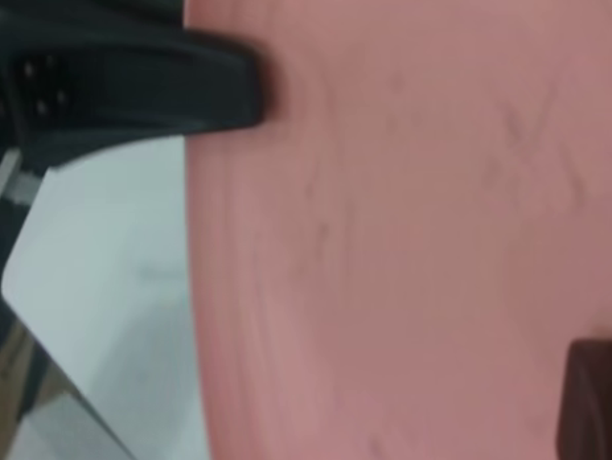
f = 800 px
[request] Between pixel (98, 127) and pixel (175, 401), what's closest to the camera?
[reply] pixel (98, 127)
[request] Between pixel (139, 86) and pixel (83, 173), what's closest to the camera?
[reply] pixel (139, 86)
[request] Between pixel (163, 311) and pixel (62, 192), what's closest to the camera?
[reply] pixel (163, 311)
[request] What's the depth to pixel (127, 165)?
[reply] about 74.3 centimetres
[request] Distance from pixel (163, 311) to pixel (83, 173)?
[reply] about 25.3 centimetres
[request] How far do you reckon pixel (175, 401) is from pixel (98, 127)?
[reply] about 35.4 centimetres
